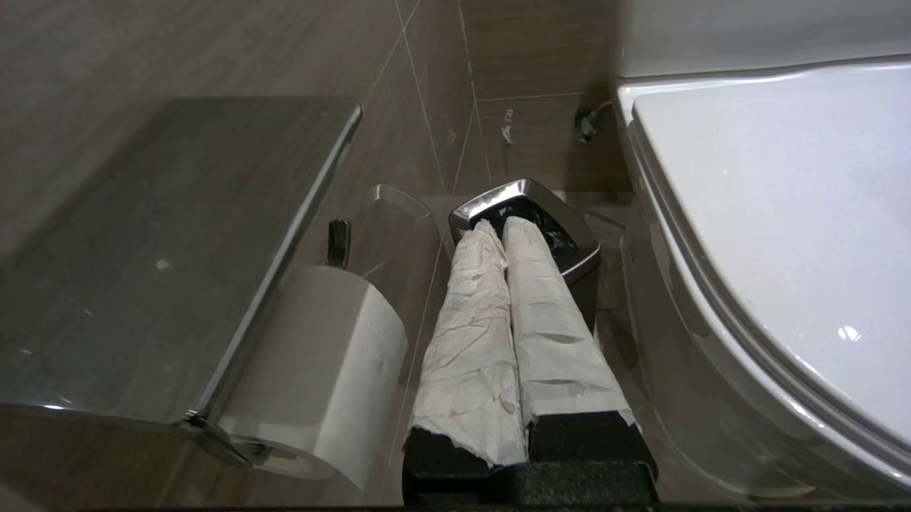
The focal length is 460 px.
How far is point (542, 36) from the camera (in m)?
0.906
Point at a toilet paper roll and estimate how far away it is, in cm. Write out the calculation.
Position in the image: (311, 395)
Edges: (285, 474), (350, 273)
Apparent size = √((350 - 285)² + (474 - 273)²) = 211 px
Real size ≈ 11.4 cm
Depth = focal length × real size / apparent size = 460 × 11.4 / 211 = 24.9 cm
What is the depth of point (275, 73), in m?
0.313
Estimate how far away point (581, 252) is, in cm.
68.1
